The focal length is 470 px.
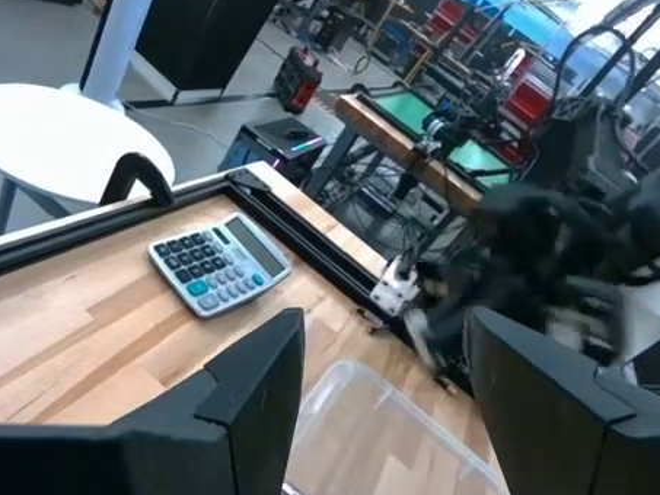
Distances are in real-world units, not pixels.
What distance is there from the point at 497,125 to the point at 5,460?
2.143 metres

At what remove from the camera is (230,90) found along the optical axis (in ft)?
11.604

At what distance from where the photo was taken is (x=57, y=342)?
424 millimetres

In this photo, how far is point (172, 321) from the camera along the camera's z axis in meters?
0.513

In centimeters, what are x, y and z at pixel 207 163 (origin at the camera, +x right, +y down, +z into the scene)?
(-66.5, -45.6, 259.7)

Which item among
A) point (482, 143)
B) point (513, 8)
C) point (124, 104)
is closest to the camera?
point (482, 143)

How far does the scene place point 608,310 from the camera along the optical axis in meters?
0.286

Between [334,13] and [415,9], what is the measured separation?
2.896ft

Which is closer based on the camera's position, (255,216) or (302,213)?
(255,216)

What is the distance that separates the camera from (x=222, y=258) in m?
0.598

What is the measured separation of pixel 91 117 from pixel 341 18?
4463mm

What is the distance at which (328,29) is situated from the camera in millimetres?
5030

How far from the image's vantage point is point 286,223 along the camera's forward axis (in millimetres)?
764

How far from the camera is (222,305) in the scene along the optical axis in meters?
0.549

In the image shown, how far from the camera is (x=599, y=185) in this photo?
15.67 inches

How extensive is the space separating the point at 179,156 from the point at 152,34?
38.67 inches

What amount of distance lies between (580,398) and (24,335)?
464 millimetres

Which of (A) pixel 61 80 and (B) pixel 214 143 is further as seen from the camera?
(B) pixel 214 143

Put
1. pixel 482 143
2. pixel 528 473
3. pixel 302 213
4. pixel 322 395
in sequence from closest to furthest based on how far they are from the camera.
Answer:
1. pixel 528 473
2. pixel 322 395
3. pixel 302 213
4. pixel 482 143

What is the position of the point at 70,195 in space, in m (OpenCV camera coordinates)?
(-0.466, -0.093, 0.862)

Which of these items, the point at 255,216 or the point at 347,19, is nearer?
the point at 255,216

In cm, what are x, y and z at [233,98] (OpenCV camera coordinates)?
(-70.3, -109.4, 348.6)

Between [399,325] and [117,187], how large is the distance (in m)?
0.447
